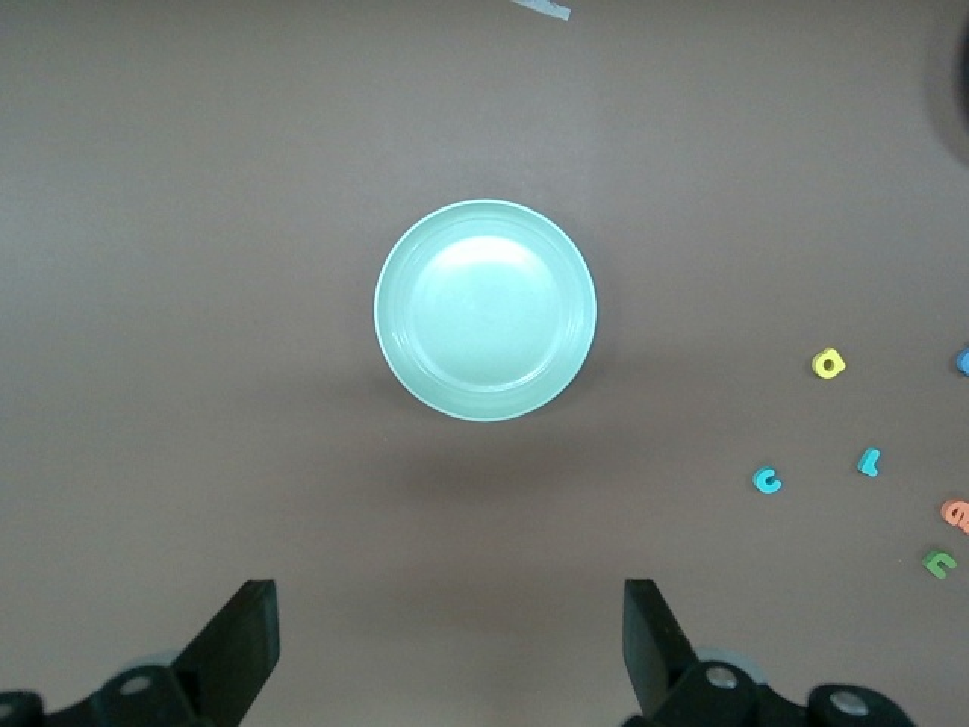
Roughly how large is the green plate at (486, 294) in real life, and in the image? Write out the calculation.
Physical size ≈ 19.7 cm
Edges: (374, 310), (595, 310)
Size in pixels = 595 - 374 = 221 px
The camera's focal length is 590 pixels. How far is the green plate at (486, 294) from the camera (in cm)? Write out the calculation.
Depth = focal length * physical size / size in pixels = 590 * 19.7 / 221 = 52.6 cm
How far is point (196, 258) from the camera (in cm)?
54.2
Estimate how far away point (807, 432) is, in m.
0.57
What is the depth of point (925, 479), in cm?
57.4
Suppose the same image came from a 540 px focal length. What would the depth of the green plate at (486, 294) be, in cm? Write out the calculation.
Depth = focal length * physical size / size in pixels = 540 * 19.7 / 221 = 48.1 cm
